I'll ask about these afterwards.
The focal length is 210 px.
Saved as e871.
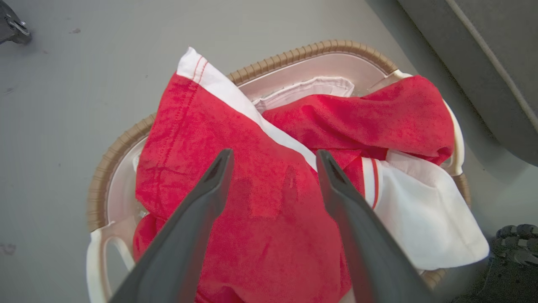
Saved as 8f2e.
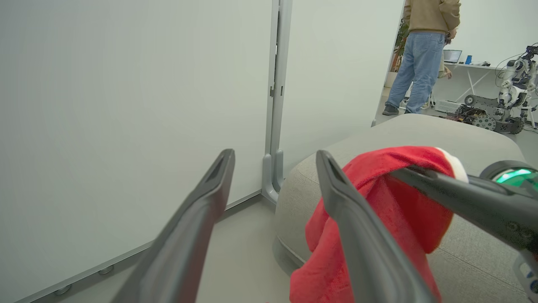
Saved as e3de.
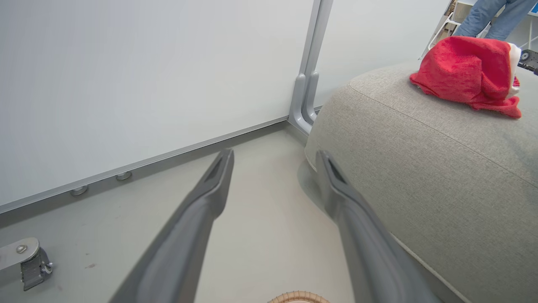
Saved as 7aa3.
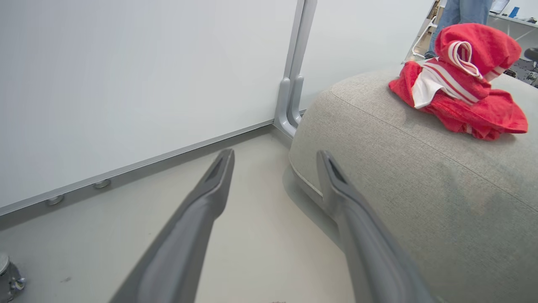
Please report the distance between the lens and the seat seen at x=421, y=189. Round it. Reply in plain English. Close to 0.31 m.
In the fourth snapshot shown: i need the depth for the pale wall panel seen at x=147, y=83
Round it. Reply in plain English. Close to 0.42 m.
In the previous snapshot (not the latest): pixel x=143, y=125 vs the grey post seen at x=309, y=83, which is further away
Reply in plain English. The grey post seen at x=309, y=83 is farther.
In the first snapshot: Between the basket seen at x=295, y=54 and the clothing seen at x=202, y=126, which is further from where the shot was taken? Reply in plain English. I'd go with the basket.
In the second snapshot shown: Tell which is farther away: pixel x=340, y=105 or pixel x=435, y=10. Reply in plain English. Pixel x=435, y=10, it's more distant.
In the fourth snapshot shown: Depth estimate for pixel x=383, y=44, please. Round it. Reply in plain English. 0.96 m, roughly.
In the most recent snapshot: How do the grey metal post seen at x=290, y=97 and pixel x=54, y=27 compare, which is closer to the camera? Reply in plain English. The closer one is pixel x=54, y=27.
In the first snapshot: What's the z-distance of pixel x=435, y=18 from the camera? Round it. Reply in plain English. About 0.32 m from the camera.
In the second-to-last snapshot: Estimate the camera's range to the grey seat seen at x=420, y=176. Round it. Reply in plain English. Somewhere near 0.33 m.
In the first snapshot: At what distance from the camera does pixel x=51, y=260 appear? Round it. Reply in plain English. I'd say 0.25 m.
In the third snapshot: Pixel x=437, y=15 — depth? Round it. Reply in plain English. Approximately 1.02 m.
